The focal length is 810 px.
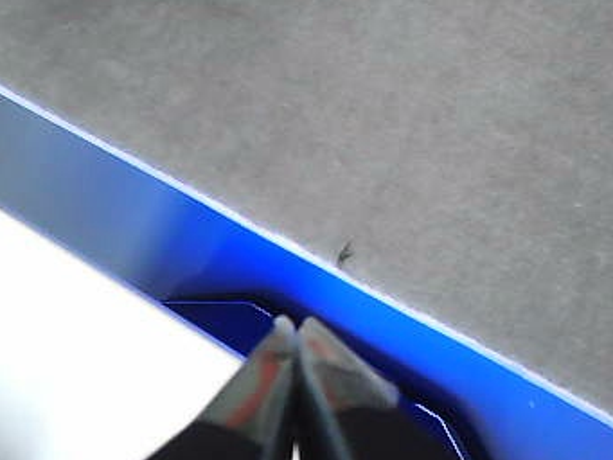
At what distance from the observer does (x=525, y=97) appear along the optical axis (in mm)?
342

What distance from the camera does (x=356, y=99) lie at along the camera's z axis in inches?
14.24

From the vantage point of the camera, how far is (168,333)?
364 millimetres

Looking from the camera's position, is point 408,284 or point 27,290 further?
point 27,290

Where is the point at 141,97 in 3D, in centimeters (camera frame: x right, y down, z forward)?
(-8.0, -6.4, 38.9)

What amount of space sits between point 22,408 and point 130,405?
0.053 meters

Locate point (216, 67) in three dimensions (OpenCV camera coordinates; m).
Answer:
(-0.043, -0.078, 0.382)

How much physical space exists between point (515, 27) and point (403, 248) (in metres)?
0.108

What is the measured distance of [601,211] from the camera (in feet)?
1.068

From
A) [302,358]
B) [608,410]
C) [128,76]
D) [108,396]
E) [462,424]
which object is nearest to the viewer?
[302,358]

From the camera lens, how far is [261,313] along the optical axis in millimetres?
1066

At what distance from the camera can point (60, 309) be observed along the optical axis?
379 mm

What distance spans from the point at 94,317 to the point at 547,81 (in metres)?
0.226

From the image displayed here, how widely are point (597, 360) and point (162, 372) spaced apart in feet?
0.595

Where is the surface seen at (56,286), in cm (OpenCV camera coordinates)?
(-11.7, 2.7, 38.2)

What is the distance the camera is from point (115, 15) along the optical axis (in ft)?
1.315

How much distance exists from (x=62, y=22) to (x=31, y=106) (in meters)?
0.046

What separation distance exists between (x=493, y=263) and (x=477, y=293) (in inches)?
0.56

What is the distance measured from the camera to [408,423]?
9.9 centimetres

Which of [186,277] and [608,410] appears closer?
[608,410]

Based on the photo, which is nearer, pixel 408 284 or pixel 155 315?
pixel 408 284

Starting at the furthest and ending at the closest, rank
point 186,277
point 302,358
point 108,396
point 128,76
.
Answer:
point 186,277
point 128,76
point 108,396
point 302,358

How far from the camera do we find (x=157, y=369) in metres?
0.362
